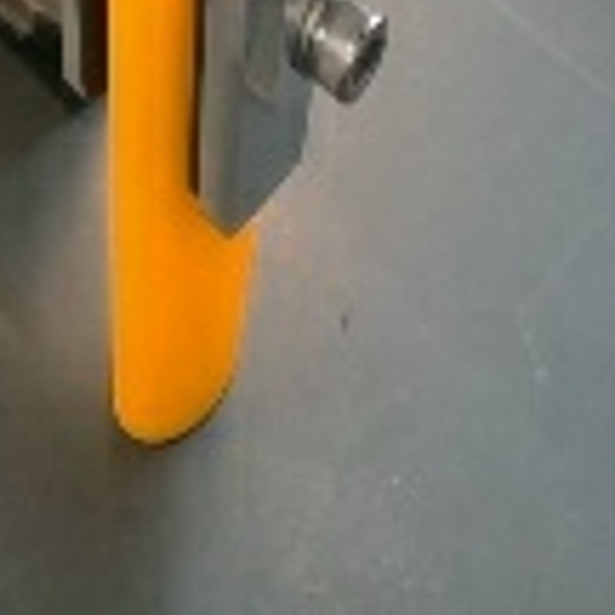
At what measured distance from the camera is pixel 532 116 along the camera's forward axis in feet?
0.850

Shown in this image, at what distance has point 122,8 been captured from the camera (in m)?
0.129

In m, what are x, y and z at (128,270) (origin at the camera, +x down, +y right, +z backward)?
(-0.005, -0.035, -0.169)

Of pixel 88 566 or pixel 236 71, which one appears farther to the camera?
pixel 88 566

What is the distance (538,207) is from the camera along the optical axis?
0.806 feet

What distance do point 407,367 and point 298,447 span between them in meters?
0.032

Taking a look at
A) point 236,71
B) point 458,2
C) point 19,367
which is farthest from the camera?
point 458,2

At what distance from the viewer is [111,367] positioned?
0.200 metres

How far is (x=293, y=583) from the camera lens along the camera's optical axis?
0.622 ft

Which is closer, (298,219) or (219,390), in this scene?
(219,390)

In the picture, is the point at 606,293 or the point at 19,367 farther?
the point at 606,293

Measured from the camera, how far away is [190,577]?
0.607 ft

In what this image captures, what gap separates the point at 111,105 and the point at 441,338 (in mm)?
105

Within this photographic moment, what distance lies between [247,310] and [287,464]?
31 millimetres

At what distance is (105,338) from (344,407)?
0.056m

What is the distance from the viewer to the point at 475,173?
0.246 meters

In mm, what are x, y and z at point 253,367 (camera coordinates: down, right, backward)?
(10, -13, -208)

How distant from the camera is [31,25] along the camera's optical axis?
189 mm

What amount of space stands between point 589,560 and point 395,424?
4.6 centimetres

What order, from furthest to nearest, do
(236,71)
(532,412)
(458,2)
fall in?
(458,2) > (532,412) > (236,71)

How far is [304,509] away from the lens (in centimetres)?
19.7

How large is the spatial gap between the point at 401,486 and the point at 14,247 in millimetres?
99

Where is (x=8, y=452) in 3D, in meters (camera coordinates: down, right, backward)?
(0.024, -0.065, -0.186)
